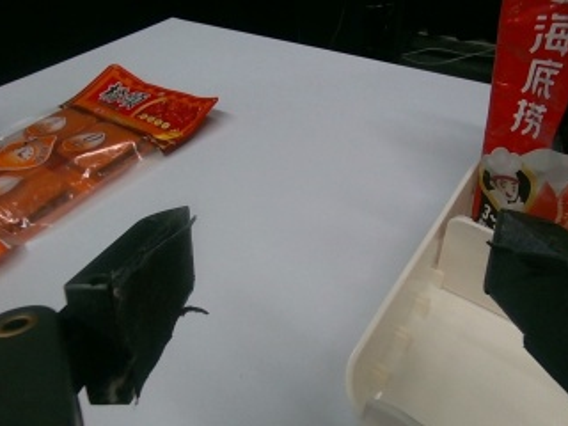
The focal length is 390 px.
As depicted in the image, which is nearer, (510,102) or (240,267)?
(510,102)

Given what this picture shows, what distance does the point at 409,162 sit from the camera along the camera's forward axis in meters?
0.336

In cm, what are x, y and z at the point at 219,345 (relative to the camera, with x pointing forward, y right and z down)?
(22.8, -3.8, 7.8)

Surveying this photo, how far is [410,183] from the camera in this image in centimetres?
31.5

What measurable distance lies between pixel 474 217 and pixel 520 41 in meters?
0.111

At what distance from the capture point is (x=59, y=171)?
353 millimetres

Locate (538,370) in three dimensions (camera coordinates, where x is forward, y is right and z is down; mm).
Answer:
(194, 132, 82)

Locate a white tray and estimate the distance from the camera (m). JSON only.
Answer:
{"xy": [405, 327], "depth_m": 0.209}

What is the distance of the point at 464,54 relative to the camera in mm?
1912

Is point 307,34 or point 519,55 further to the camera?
point 307,34

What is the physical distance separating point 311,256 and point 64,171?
9.50 inches

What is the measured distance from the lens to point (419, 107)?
0.402 meters

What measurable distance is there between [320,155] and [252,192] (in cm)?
7.6

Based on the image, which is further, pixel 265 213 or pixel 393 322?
pixel 265 213

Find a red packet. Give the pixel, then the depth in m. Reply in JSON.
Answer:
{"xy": [142, 102], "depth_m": 0.415}

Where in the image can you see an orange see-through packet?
[23, 174]

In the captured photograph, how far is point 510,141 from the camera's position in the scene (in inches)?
8.08

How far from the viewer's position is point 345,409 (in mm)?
195

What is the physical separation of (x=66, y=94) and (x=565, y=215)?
0.540 m

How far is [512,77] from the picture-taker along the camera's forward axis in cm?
19.3
